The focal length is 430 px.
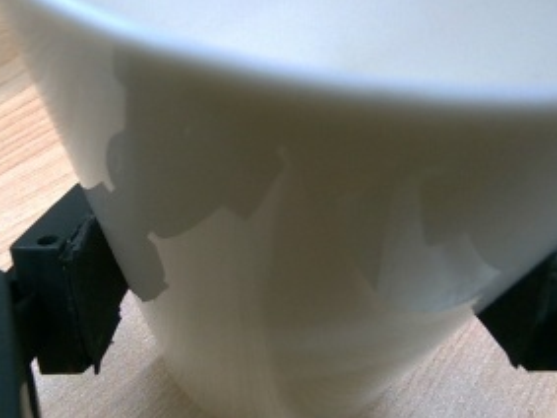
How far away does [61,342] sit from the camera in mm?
73

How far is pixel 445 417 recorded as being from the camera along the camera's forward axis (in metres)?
0.112

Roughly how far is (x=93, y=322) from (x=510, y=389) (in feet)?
0.357

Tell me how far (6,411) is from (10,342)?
12 mm

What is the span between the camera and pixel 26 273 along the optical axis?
0.227 ft

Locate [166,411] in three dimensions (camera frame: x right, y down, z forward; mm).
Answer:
(-28, 50, 106)

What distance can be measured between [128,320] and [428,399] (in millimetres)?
84

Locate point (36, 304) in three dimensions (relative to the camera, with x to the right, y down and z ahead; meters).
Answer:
(-0.041, 0.016, 0.070)

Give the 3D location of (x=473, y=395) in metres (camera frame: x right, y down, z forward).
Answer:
(0.052, 0.050, 0.116)

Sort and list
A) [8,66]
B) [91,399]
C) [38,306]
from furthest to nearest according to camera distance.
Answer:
[8,66]
[91,399]
[38,306]

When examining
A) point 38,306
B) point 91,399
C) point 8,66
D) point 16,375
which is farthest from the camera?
point 8,66

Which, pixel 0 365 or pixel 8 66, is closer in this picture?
pixel 0 365

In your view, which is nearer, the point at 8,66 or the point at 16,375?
the point at 16,375

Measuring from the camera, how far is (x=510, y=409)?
0.378ft

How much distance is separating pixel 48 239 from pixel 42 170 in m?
0.090

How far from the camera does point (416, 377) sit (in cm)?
11.8

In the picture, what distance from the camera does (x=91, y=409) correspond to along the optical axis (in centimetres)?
10.4

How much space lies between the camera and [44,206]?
0.139 metres

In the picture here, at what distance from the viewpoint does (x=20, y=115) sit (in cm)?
16.4

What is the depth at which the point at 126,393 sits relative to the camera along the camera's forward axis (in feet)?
0.353

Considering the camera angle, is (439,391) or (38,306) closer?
(38,306)

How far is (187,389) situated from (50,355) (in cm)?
4.0
